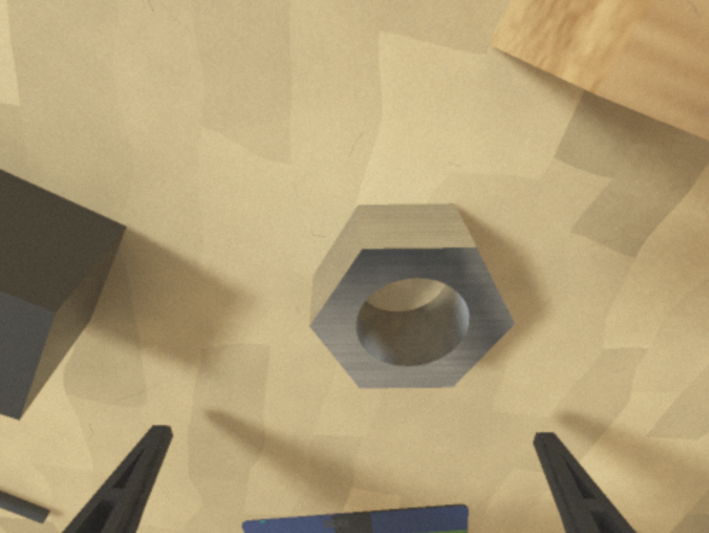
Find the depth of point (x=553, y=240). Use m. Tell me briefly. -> The camera is separated from point (x=553, y=240) by 0.114 metres.
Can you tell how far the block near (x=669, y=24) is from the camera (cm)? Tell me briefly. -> In this image, the depth of the block near (x=669, y=24) is roughly 5.0 centimetres.
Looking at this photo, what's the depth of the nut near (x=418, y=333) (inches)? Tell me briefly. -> In this image, the depth of the nut near (x=418, y=333) is roughly 4.6 inches.
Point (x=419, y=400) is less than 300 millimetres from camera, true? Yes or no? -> Yes
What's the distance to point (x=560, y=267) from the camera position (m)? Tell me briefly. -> Point (x=560, y=267) lies at roughly 0.119 metres from the camera.
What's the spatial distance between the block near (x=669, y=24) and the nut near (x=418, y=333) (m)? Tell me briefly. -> Going straight from the block near (x=669, y=24) to the nut near (x=418, y=333) covers 0.080 metres.
